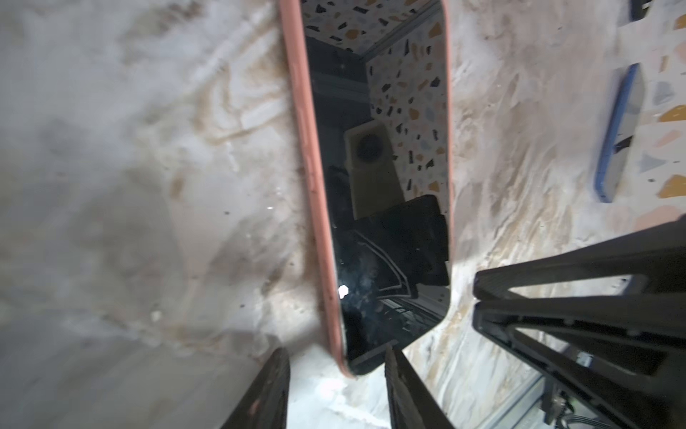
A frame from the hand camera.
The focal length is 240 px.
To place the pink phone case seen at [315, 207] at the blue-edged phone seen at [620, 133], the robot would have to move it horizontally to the right in the image.
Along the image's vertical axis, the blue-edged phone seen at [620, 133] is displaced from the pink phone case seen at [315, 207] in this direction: up.
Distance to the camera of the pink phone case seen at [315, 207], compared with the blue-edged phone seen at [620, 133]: closer.
